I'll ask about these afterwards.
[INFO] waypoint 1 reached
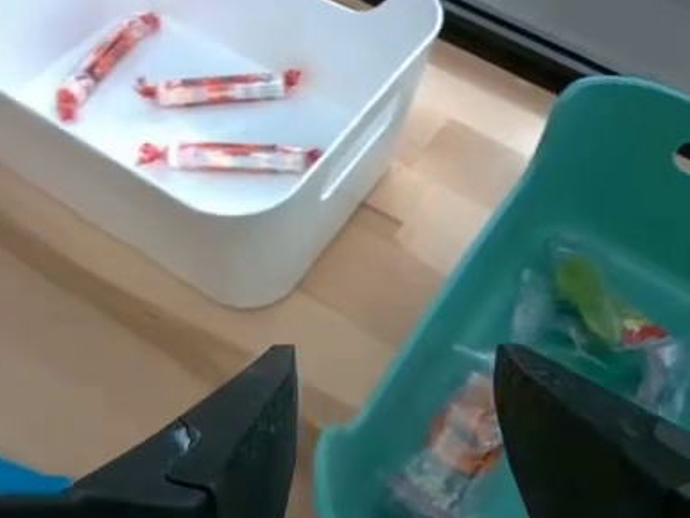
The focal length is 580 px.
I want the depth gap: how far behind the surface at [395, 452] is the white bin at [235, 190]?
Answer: 0.062 m.
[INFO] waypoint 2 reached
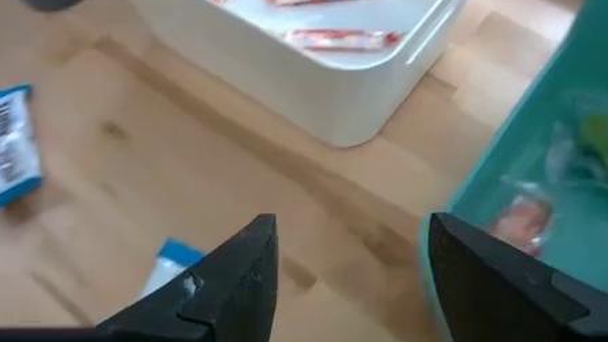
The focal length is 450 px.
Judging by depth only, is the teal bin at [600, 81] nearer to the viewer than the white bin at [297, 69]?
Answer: Nope.
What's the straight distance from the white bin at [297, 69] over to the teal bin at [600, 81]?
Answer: 0.178 m.
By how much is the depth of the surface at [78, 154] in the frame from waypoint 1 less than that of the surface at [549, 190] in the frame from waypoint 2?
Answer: 0.033 m.
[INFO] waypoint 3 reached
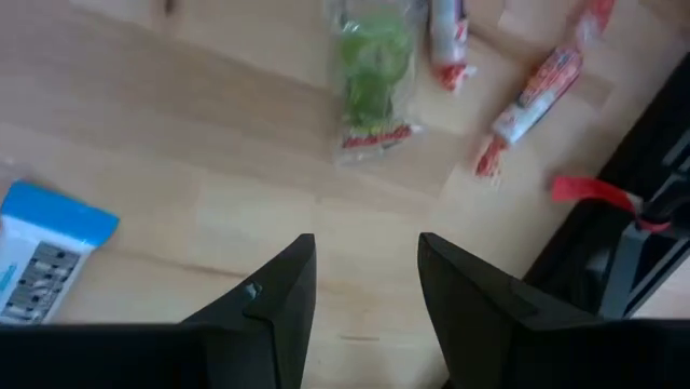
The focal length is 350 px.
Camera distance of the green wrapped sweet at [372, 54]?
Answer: 0.128 m.
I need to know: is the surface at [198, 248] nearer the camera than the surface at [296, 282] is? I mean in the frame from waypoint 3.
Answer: Nope.
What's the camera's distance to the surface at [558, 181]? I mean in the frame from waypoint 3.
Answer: 0.176 m.
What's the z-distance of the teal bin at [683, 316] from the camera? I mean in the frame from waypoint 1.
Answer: 0.251 m.
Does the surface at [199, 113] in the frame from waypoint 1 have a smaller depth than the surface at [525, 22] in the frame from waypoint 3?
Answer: Nope.
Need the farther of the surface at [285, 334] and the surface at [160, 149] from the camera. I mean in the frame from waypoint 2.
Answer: The surface at [160, 149].
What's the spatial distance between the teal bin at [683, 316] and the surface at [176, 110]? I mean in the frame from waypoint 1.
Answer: 0.257 m.
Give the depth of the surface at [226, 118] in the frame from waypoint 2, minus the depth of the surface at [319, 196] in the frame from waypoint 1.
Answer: 0.068 m.
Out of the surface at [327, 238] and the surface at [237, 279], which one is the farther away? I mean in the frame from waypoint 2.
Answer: The surface at [327, 238].
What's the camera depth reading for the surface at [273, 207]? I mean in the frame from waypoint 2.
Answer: 0.244 m.
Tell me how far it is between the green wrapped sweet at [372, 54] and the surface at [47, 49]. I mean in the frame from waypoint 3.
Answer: 0.105 m.
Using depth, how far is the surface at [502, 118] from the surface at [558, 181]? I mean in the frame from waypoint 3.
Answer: 0.054 m.
